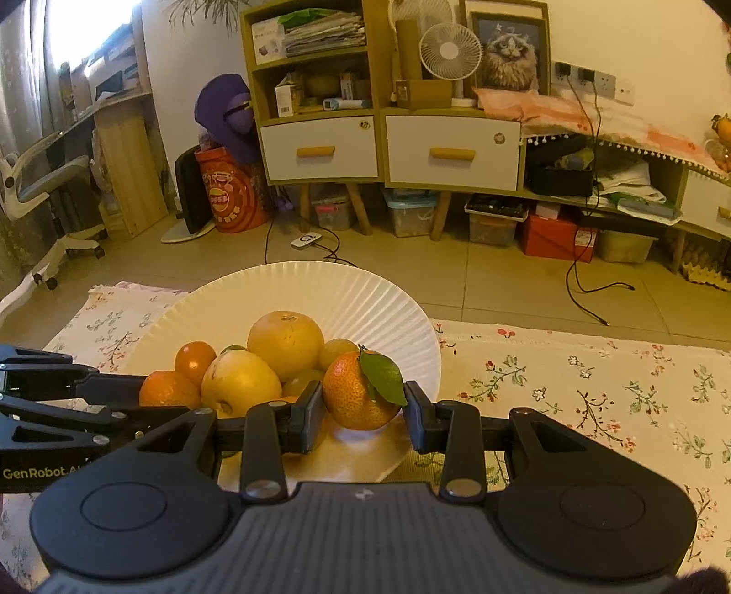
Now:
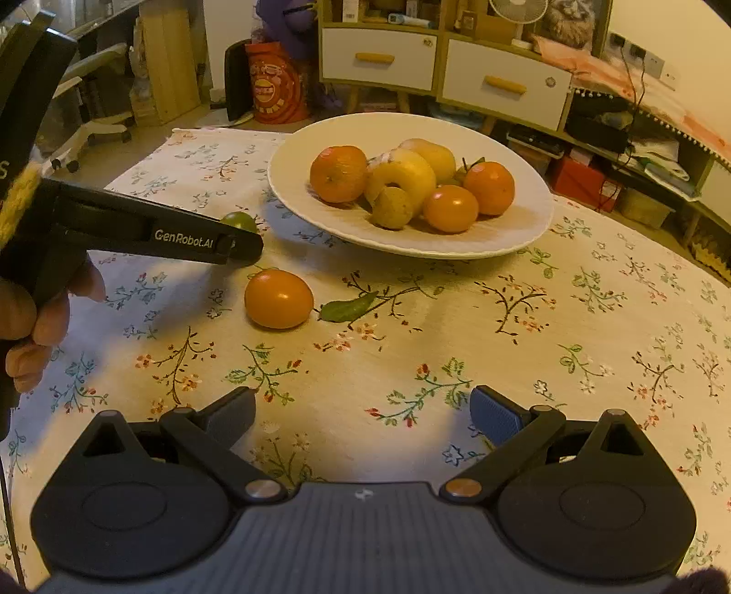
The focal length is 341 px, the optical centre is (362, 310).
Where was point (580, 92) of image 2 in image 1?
[533, 141]
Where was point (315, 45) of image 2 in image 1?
[257, 146]
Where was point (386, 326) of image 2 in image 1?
hidden
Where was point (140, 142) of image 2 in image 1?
[115, 257]
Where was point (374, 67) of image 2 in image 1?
[317, 162]
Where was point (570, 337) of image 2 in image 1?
hidden
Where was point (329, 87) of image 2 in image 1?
[280, 189]
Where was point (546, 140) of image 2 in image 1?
[508, 202]
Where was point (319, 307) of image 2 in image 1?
hidden
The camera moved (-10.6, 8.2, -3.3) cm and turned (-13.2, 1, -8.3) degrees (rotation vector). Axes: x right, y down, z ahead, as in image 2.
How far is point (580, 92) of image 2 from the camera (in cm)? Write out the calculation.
Match in image 1: (533, 141)
Lens distortion: too large to triangulate
Estimated depth ≈ 65.5 cm
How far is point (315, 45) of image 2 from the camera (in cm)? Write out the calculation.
Match in image 1: (257, 146)
Lens distortion: too large to triangulate
Estimated depth ≈ 93.0 cm
